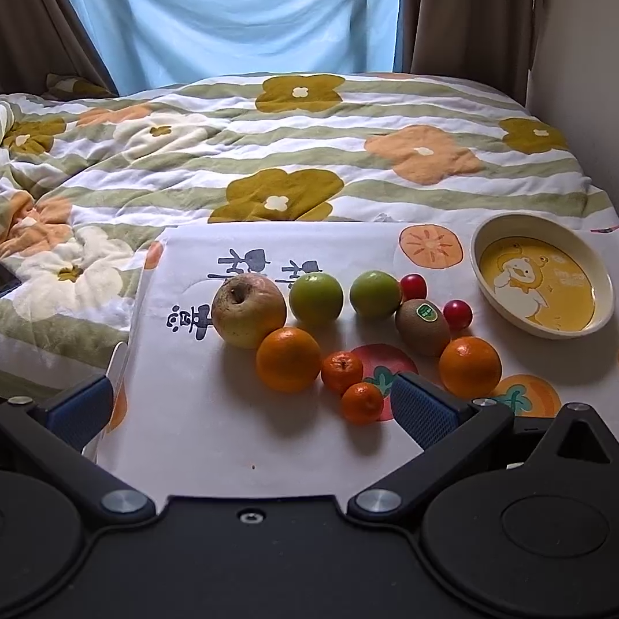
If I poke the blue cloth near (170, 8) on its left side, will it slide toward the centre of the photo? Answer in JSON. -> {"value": "yes"}
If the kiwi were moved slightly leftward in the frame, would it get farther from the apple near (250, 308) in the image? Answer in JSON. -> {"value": "no"}
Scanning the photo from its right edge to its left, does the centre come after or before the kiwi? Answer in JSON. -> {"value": "after"}
